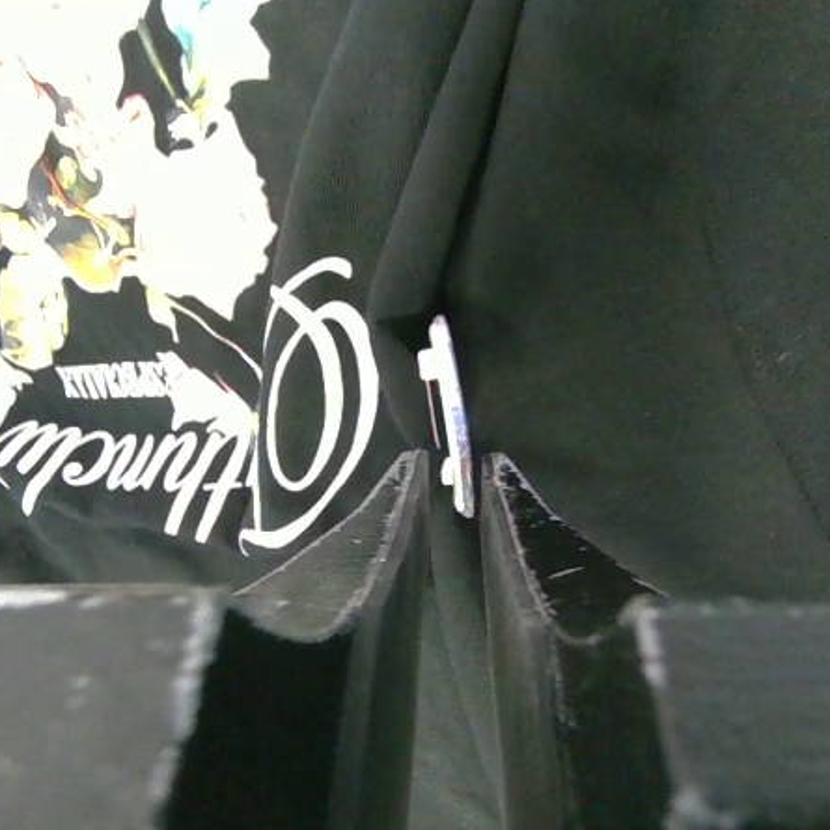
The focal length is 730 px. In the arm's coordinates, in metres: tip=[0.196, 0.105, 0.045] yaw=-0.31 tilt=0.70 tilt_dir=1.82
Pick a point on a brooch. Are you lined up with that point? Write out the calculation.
Brooch: at (452, 411)
Where the gripper would land, going straight down: (466, 457)
Offset right in the image ≈ -0.004 m
Offset up in the image ≈ 0.009 m
Image right, in the arm's axes = (cos(yaw), sin(yaw)) = (cos(-0.31), sin(-0.31)) = (0.952, -0.305)
Image up, in the arm's axes = (-sin(yaw), cos(yaw)) = (0.305, 0.952)
Move = offset right × image right + offset up × image up = -0.004 × (0.952, -0.305) + 0.009 × (0.305, 0.952) = (-0.001, 0.010) m
Goal = tip + move = (0.196, 0.105) + (-0.001, 0.010) = (0.195, 0.115) m
Distance to move = √((-0.001)² + 0.010²) = 0.010 m
Lined up (within 0.02 m)? 0.010 < 0.02, so yes
